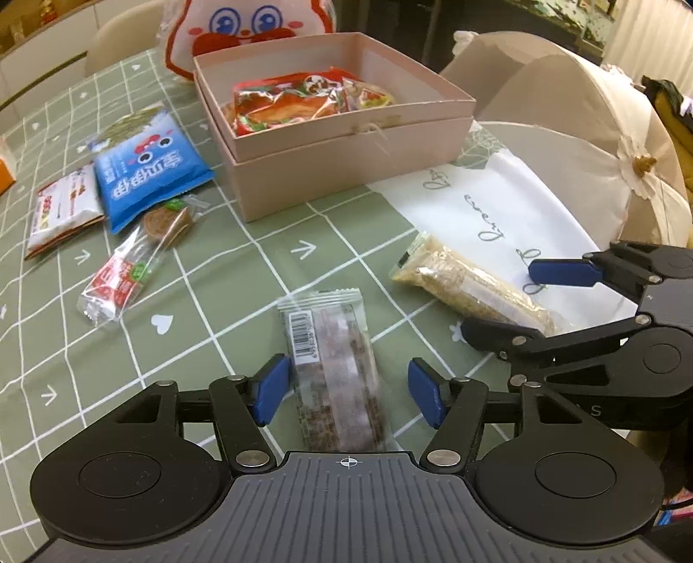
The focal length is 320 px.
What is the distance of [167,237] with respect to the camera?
0.19 meters

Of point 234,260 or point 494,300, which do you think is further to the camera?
point 234,260

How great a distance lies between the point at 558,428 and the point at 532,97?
0.59 m

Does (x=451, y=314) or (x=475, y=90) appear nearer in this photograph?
(x=451, y=314)

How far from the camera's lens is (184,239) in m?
0.20

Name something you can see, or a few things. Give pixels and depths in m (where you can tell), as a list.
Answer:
- blue packet (147,173): 0.207 m
- red-and-white stick pack (117,290): 0.172 m
- brown snack bar (334,368): 0.147 m
- open pink box (347,173): 0.223 m
- round brown wafer (169,221): 0.197 m
- white packet (65,208)

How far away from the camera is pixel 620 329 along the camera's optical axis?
103 millimetres

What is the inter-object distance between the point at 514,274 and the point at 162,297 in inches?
9.24

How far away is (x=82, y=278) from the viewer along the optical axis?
17.6cm

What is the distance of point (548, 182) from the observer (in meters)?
0.31

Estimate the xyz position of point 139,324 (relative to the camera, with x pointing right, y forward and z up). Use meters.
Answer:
(-0.125, 0.165, -0.022)

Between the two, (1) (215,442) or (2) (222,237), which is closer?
(1) (215,442)

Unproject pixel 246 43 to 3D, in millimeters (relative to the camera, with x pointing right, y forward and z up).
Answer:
(-115, 277, 275)

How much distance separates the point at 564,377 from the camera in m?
0.11

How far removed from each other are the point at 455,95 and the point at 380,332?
0.21 metres

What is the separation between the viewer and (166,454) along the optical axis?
5.5 cm

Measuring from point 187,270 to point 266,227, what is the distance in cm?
6.0

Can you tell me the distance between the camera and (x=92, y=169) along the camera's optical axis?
8.56 inches
